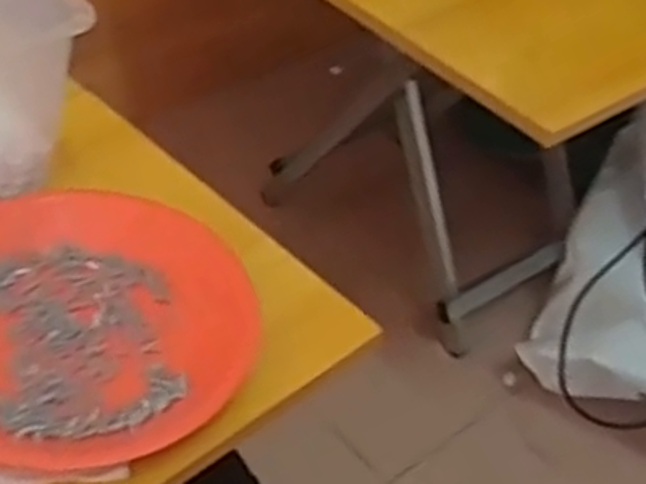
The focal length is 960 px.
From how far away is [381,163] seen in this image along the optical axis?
1.146 meters

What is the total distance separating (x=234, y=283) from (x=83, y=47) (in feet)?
2.731

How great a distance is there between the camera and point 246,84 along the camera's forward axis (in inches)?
48.68

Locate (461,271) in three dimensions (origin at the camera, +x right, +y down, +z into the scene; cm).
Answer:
(15.9, 3.3, 117.1)

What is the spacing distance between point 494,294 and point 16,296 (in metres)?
0.782

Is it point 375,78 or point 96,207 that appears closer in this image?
point 96,207

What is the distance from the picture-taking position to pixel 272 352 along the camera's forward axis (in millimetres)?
557

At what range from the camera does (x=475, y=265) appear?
3.925 feet

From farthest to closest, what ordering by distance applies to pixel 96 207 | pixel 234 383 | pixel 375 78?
pixel 375 78 → pixel 96 207 → pixel 234 383

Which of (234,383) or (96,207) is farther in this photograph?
(96,207)

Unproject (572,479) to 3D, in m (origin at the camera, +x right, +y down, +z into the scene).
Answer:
(0.260, 0.250, 1.088)

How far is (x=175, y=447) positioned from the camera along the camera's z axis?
48.7 centimetres

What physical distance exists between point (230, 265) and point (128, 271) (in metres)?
0.060

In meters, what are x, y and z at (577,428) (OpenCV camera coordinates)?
(0.276, 0.203, 1.130)

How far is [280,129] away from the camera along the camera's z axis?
1.248m

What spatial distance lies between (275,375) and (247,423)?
3.5 cm

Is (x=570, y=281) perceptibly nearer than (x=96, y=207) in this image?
No

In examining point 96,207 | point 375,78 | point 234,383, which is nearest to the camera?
point 234,383

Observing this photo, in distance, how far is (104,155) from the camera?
64.7 cm

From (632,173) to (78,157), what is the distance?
0.794m

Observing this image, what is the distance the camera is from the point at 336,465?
1.065m

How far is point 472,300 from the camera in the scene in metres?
1.189

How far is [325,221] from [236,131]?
0.169 meters
